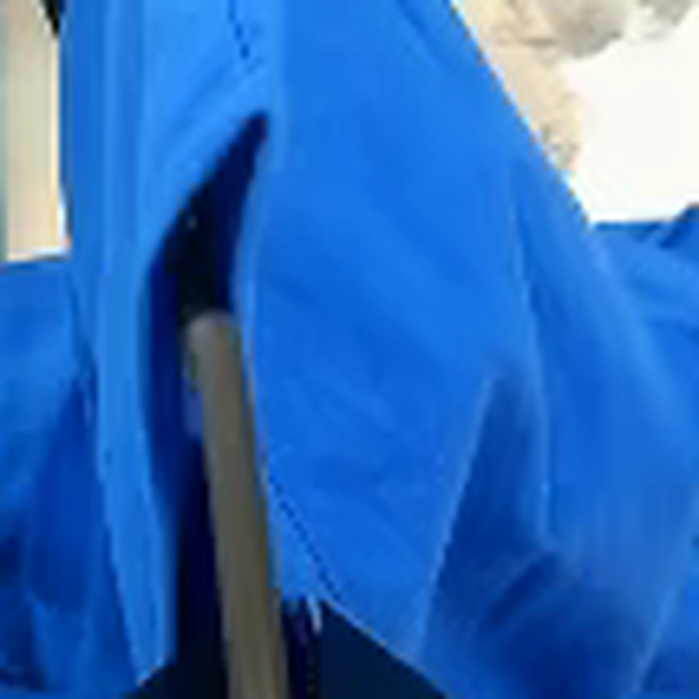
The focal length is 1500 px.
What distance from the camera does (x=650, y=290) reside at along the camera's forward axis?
45.2cm

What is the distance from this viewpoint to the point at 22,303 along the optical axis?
49.1 centimetres

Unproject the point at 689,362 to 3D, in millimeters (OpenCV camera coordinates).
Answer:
(97, 4, 437)

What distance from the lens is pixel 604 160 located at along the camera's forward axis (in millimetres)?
572

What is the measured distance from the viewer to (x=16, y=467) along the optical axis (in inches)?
17.74

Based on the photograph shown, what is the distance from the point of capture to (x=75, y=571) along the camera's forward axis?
438mm

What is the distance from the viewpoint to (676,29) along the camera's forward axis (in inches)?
24.36

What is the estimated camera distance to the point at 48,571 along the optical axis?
43.9 cm

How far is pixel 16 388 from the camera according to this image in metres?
0.467

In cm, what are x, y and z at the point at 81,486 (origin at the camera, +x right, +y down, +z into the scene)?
(-8.1, 4.1, 44.9)

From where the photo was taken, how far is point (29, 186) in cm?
62.6

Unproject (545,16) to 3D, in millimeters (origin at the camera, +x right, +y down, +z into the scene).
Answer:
(81, -137, 638)
